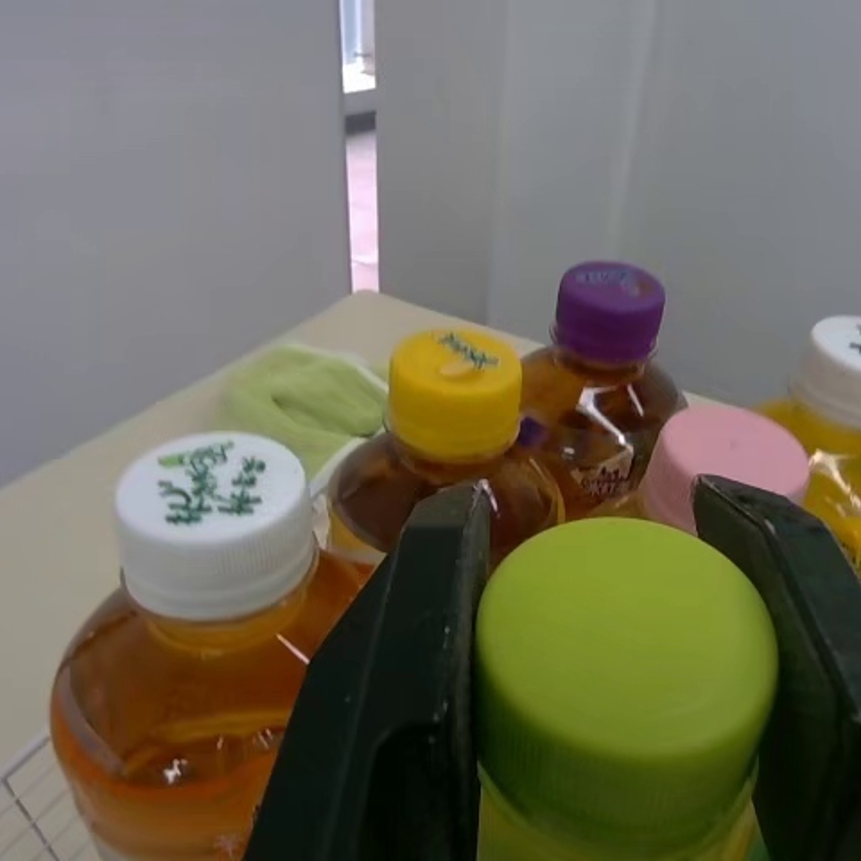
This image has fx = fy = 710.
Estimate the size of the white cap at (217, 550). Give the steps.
Physical span ~ 3.2 cm
Edge pixels: (205, 434), (224, 618)
Span in the image = sqrt((224 - 205)**2 + (618 - 434)**2) = 185 px
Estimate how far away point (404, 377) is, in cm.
14.9
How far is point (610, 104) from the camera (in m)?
0.899
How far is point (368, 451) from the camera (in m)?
0.168
